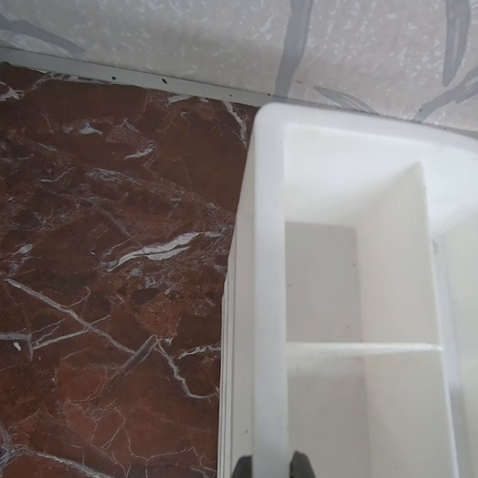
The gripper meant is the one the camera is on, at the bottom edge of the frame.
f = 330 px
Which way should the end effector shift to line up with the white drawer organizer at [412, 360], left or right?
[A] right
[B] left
[A] right
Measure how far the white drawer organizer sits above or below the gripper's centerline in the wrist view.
0.8 cm up
